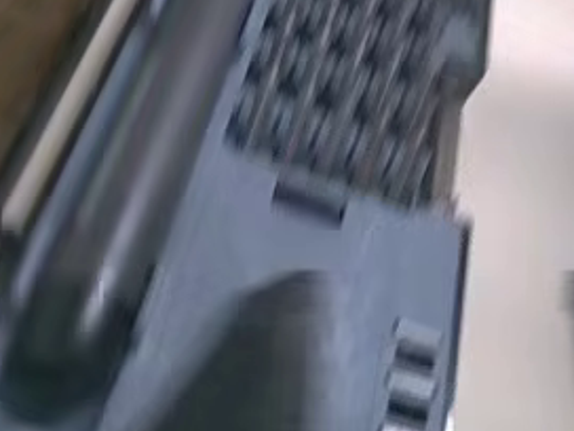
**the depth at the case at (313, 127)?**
18 centimetres

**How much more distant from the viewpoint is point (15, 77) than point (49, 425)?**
4 centimetres

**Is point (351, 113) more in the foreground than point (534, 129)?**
yep

